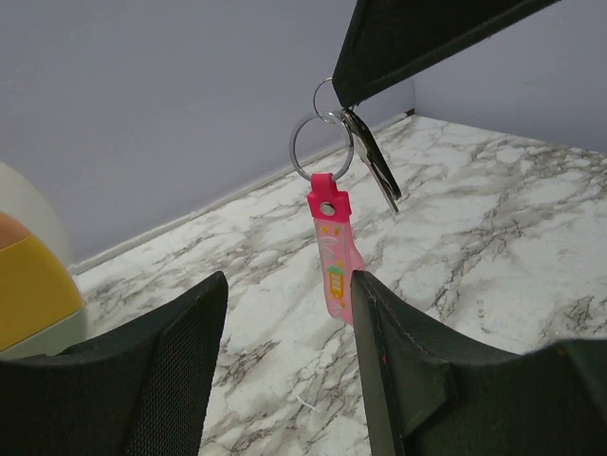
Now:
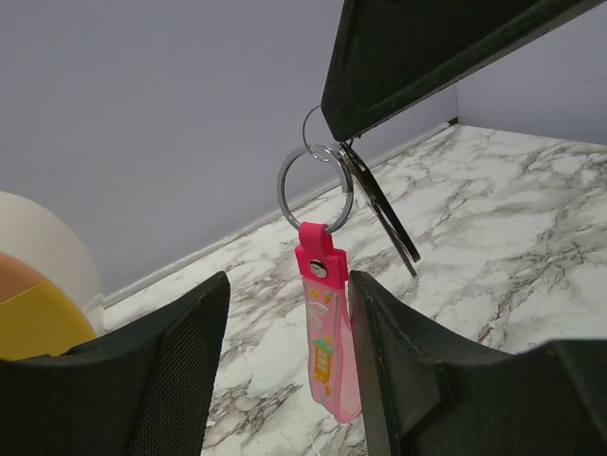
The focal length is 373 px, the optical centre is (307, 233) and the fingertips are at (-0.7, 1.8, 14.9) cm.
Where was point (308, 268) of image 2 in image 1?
[319, 210]
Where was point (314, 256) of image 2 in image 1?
[324, 199]
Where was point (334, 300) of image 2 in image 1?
[342, 232]
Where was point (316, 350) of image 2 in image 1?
[330, 275]
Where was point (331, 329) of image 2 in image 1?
[342, 255]
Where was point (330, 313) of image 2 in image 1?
[340, 243]
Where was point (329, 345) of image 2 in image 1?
[341, 268]
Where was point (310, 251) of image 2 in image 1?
[320, 195]
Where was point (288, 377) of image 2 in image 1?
[266, 335]
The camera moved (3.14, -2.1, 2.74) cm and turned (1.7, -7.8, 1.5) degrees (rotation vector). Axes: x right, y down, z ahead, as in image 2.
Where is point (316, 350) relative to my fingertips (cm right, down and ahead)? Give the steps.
Match in image 1: (330, 275)
Lens distortion: small
Without the rotation = (330, 275) rotated by (-1.7, 7.8, -1.5) degrees = (383, 286)
Disparity in x = 383 − 316 = 67 px
Pixels from centre = 383 − 307 = 76 px
Depth = (focal length × move right − pixels from centre × move ahead) / disparity = (373 × 3.14 − 76 × 2.74) / 67 = (1171.22 − 208.24) / 67 = 962.98 / 67 = 14.4 cm
Right of the camera = (x − centre x) × depth / focal length = (316 − 307) × 14.4 / 373 = 0.3 cm
Down from the camera = (y − centre y) × depth / focal length = (350 − 233) × 14.4 / 373 = 4.5 cm
Offset = (right, down, depth) − fingertips = (0.3, 4.5, 14.4) − (-0.7, 1.8, 14.9) = (1.0, 2.7, -0.5) cm
If I closed now, would that point be between the fingertips? maybe
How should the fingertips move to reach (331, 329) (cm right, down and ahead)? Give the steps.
Match in image 1: (342, 255)
Lens distortion: small
Without the rotation = (342, 255) rotated by (-1.7, 7.8, -1.5) degrees = (395, 265)
Disparity in x = 395 − 331 = 64 px
Pixels from centre = 395 − 307 = 88 px
Depth = (focal length × move right − pixels from centre × move ahead) / disparity = (373 × 3.14 − 88 × 2.74) / 64 = (1171.22 − 241.12) / 64 = 930.1 / 64 = 14.5 cm
Right of the camera = (x − centre x) × depth / focal length = (331 − 307) × 14.5 / 373 = 0.9 cm
Down from the camera = (y − centre y) × depth / focal length = (329 − 233) × 14.5 / 373 = 3.7 cm
Offset = (right, down, depth) − fingertips = (0.9, 3.7, 14.5) − (-0.7, 1.8, 14.9) = (1.6, 1.9, -0.4) cm
If I closed now, would that point be between the fingertips? yes
